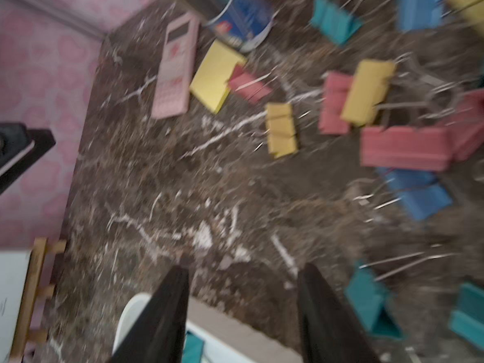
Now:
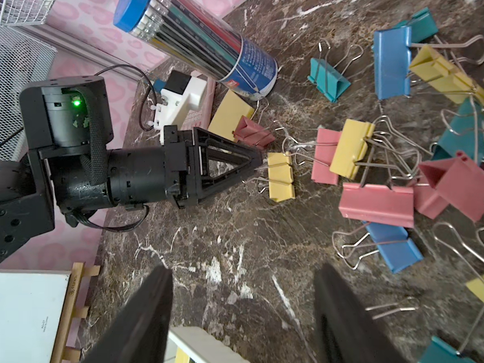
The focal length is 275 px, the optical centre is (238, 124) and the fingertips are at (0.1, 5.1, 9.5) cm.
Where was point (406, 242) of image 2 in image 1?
[430, 188]
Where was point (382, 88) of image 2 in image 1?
[414, 15]
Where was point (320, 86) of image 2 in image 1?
[326, 29]
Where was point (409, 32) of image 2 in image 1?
out of view
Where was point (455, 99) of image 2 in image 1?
out of view
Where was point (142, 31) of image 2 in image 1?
out of view
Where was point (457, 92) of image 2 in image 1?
out of view
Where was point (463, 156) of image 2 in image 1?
out of view
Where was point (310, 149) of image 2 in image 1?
[314, 99]
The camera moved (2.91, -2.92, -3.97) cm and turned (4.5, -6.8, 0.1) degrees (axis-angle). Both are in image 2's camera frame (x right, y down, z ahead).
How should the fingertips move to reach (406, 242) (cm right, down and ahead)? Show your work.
Same point in image 1: (430, 188)
Lens distortion: small
Corrected for the turn = (430, 188) rotated by (-4.5, 6.8, -0.1) degrees = (489, 219)
Parallax in x = 489 − 406 = 83 px
Pixels from centre = 489 − 238 = 251 px
Depth = (focal length × move right − pixels from centre × move ahead) ÷ parallax = (275 × 2.91 − 251 × (-3.97)) ÷ 83 = (800.25 − (-996.47)) ÷ 83 = 1796.72 ÷ 83 = 21.6 cm
Right of the camera ≈ 13.2 cm
Down from the camera ≈ 8.7 cm
Offset = (right, down, depth) − fingertips = (13.2, 8.7, 21.6) − (0.1, 5.1, 9.5) = (13.1, 3.6, 12.1) cm
Between the fingers? no
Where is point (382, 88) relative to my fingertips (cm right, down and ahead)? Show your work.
Same point in image 1: (414, 15)
Lens distortion: small
Corrected for the turn = (414, 15) rotated by (-4.5, 6.8, -0.1) degrees = (458, 31)
Parallax in x = 458 − 382 = 76 px
Pixels from centre = 458 − 238 = 220 px
Depth = (focal length × move right − pixels from centre × move ahead) ÷ parallax = (275 × 2.91 − 220 × (-3.97)) ÷ 76 = (800.25 − (-873.4)) ÷ 76 = 1673.65 ÷ 76 = 22.0 cm
Right of the camera ≈ 11.5 cm
Down from the camera ≈ -2.7 cm
Offset = (right, down, depth) − fingertips = (11.5, -2.7, 22.0) − (0.1, 5.1, 9.5) = (11.4, -7.8, 12.5) cm
Between the fingers? no
